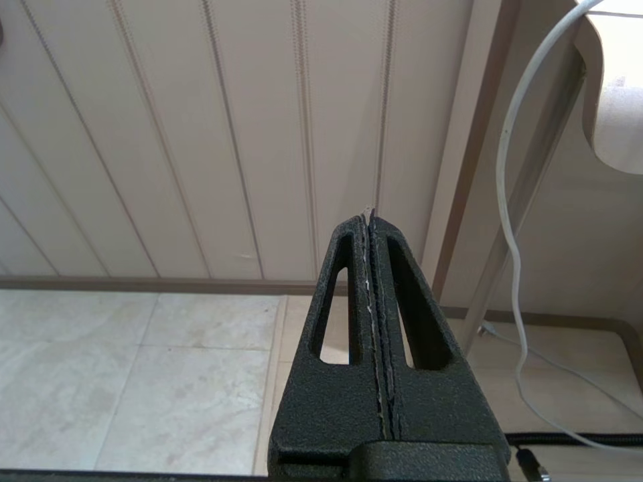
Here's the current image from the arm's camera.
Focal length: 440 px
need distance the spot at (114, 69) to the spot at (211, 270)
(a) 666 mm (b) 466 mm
(b) 466 mm

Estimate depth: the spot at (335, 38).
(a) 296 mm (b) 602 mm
(b) 602 mm

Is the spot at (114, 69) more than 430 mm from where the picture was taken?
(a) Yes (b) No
(a) Yes

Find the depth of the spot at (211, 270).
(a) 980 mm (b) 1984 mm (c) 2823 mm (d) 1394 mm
(a) 980 mm

